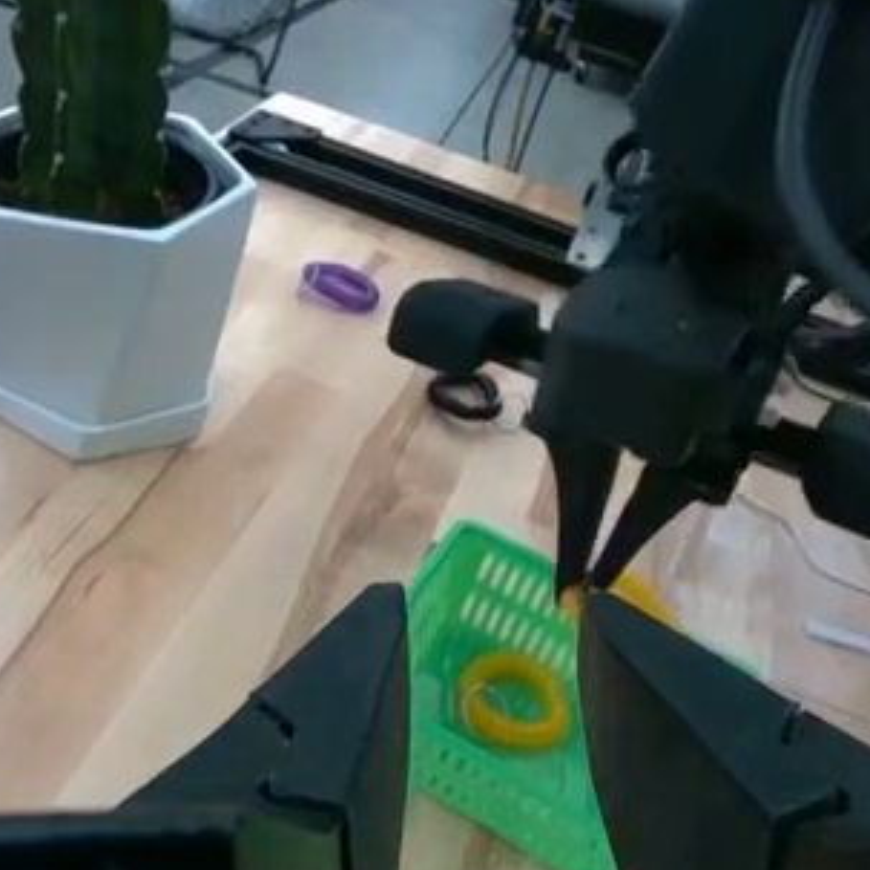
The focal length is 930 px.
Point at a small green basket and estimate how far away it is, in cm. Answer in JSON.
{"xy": [480, 607], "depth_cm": 45.9}
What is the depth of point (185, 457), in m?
0.518
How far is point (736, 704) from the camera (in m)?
0.076
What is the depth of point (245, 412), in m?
0.561
